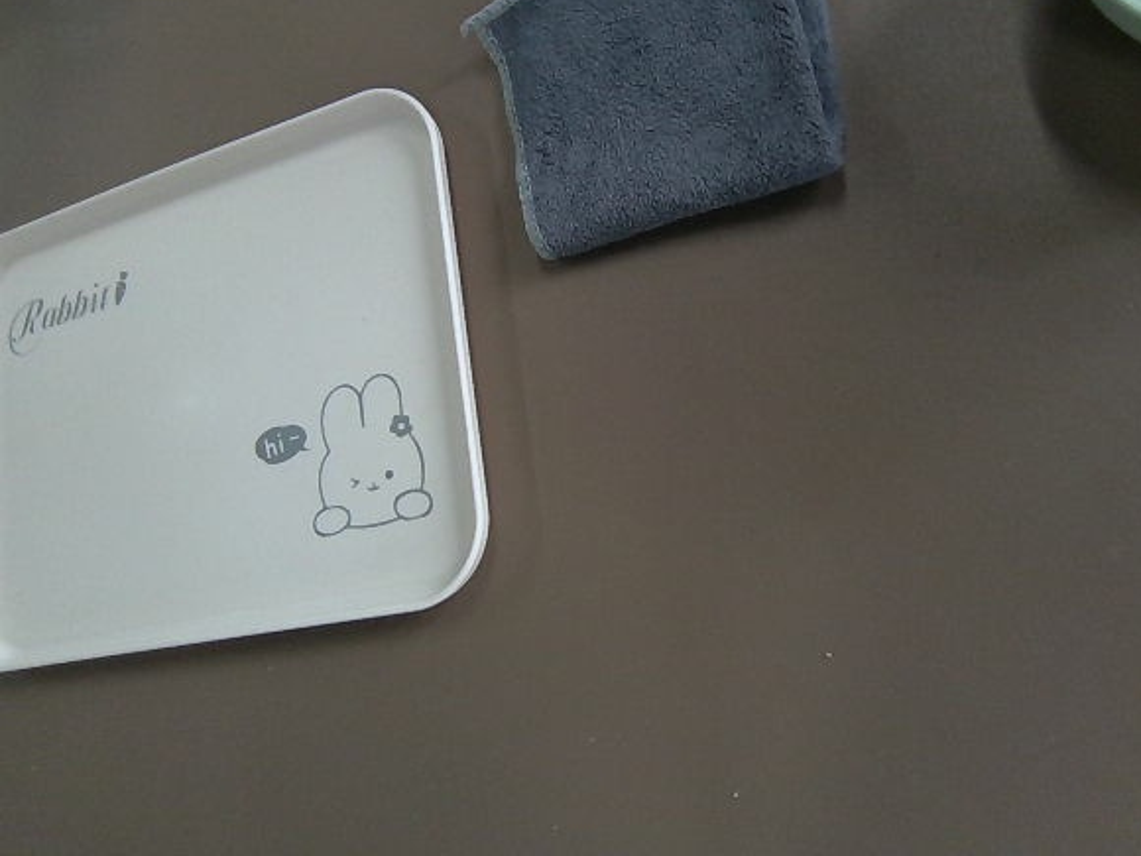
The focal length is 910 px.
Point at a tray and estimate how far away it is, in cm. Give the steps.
Pixel: (242, 443)
Opposite edges: (189, 160), (250, 632)
Size in pixels = sqrt((250 - 189)**2 + (632 - 160)**2) = 476 px
Physical size ~ 22.3 cm
Distance from the camera = focal length * physical size / size in pixels = 910 * 22.3 / 476 = 42.6 cm
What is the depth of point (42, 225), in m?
0.469
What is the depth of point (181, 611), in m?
0.413
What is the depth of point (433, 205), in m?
0.389
